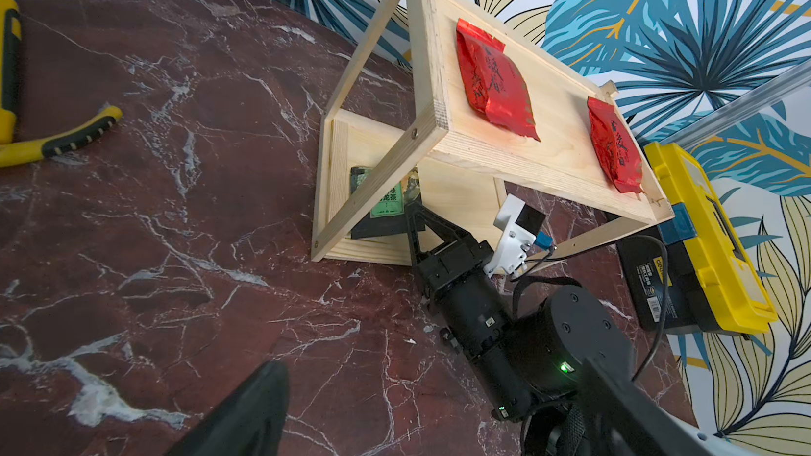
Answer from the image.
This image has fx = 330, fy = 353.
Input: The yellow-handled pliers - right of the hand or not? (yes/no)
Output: No
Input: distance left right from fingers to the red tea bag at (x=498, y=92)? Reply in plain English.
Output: With respect to the gripper tips, the lateral displacement of the red tea bag at (x=498, y=92) is 0.047m right.
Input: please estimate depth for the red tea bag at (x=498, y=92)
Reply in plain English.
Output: The red tea bag at (x=498, y=92) appears at a camera distance of 0.239m.
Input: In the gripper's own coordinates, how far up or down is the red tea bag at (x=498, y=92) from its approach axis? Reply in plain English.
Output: From the hand camera's perspective, the red tea bag at (x=498, y=92) is offset from the gripper centerline by 0.037m up.
